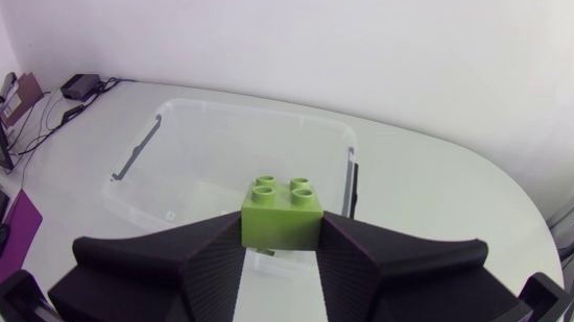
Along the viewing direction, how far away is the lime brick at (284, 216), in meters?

Approx. 0.091 m

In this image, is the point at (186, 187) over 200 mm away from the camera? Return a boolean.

True

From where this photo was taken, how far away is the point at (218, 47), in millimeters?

Approx. 534 mm

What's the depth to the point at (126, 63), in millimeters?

Approx. 653 mm

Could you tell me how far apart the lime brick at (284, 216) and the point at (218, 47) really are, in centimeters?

Approx. 56.6 cm

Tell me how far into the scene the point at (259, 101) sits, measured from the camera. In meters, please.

Approx. 0.605 m

